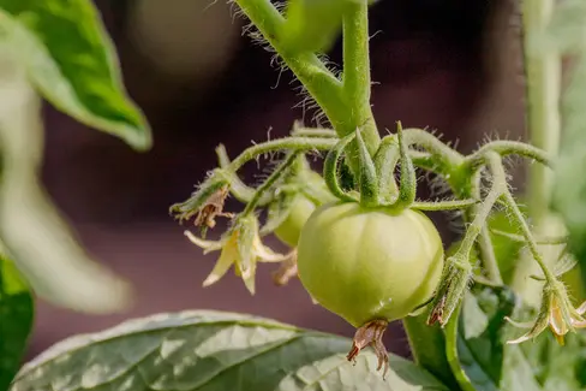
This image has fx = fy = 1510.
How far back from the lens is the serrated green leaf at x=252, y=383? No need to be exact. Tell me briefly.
The camera is 35 cm from the serrated green leaf at x=252, y=383.
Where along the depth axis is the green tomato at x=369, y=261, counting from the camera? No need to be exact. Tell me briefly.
The depth is 29 cm.
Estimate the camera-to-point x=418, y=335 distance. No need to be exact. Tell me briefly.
Close to 35 cm.
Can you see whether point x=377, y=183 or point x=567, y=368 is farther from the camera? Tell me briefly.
Point x=567, y=368 is further away.
